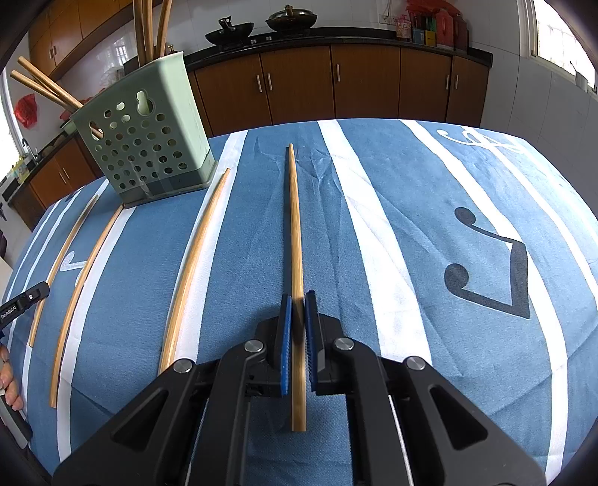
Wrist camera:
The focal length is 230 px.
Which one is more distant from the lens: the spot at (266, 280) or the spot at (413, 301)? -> The spot at (266, 280) is farther.
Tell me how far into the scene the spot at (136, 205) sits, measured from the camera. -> The depth is 8.9 inches.
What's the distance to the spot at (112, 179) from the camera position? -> Roughly 7.6 inches.
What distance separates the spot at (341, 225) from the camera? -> That's 6.5 inches.
